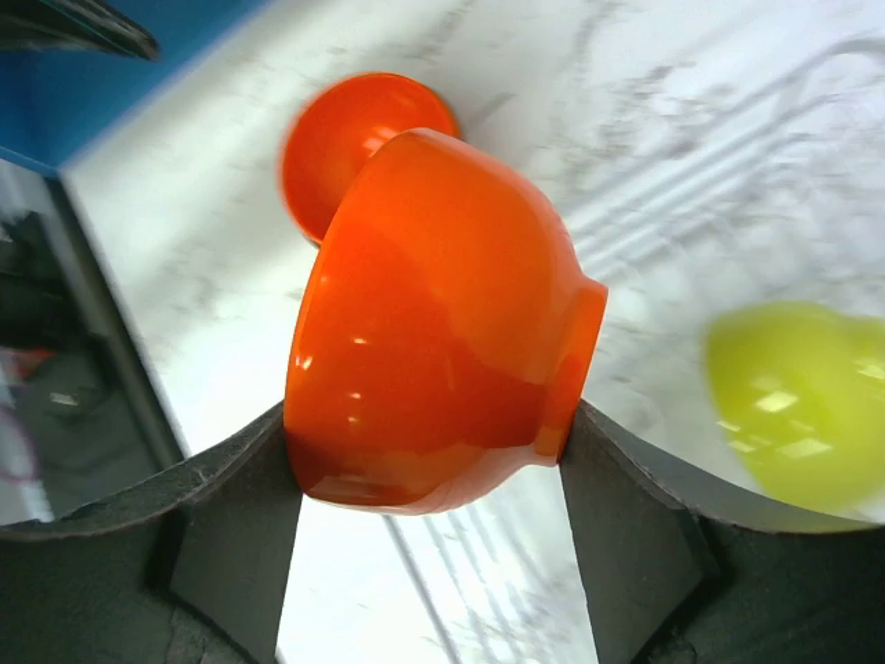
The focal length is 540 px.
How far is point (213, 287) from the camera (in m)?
0.445
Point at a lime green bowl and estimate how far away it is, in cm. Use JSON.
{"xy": [794, 367], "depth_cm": 23.6}
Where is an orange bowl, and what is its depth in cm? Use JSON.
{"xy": [450, 318], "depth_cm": 11.1}
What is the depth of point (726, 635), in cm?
6.5
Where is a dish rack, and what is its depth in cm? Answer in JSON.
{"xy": [757, 206], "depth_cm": 34.5}
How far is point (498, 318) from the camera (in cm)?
11.5
